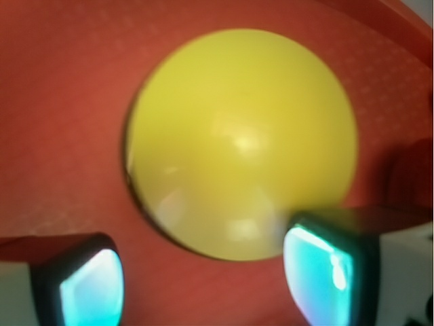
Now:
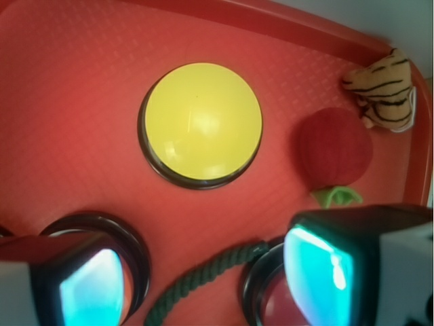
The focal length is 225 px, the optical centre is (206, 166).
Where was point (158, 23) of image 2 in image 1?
out of view
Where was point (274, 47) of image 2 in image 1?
[352, 32]
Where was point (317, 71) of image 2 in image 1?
[408, 78]
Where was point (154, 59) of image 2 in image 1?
[165, 28]
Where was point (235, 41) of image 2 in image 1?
[297, 14]
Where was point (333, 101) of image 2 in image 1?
[425, 125]
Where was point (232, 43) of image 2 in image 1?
[292, 17]
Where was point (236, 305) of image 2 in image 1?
out of view
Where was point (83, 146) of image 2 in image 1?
[32, 161]
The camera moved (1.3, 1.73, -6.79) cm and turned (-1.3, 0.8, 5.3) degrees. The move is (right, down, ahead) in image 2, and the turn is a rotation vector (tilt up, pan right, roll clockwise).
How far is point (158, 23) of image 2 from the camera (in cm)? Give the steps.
Match in image 1: out of view, so can't triangulate
Depth by eye: about 16.4 cm
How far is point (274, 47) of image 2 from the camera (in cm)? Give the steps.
Match in image 1: (352, 32)
Lens distortion: too large to triangulate
Depth by eye: about 17.4 cm
